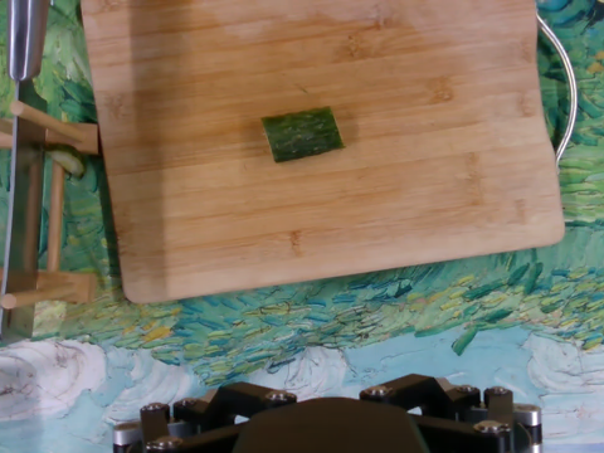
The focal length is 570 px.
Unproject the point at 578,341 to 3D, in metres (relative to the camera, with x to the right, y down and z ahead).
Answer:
(0.220, 0.092, 0.442)

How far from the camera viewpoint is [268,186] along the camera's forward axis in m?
0.432

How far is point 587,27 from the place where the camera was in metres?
0.440

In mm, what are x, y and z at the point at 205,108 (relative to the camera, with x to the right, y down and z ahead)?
(-72, -88, 432)

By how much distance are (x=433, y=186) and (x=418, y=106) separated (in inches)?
2.44

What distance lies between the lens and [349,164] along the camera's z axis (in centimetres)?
43.0

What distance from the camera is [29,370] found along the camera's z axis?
455mm

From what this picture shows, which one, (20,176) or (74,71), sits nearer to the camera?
(20,176)

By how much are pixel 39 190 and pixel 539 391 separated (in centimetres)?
41.1

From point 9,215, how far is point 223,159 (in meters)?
0.147

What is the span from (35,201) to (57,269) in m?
0.058

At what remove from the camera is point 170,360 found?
453mm

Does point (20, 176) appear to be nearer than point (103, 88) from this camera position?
Yes

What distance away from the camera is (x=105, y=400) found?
0.455 meters

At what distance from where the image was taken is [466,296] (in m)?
0.445

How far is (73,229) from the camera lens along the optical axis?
1.480 ft

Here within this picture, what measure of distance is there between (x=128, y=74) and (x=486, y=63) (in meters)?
0.268

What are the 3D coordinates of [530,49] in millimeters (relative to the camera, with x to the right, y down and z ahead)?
(173, -134, 426)

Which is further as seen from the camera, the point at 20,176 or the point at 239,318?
the point at 239,318

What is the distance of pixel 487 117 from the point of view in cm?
42.7

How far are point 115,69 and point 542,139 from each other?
326mm
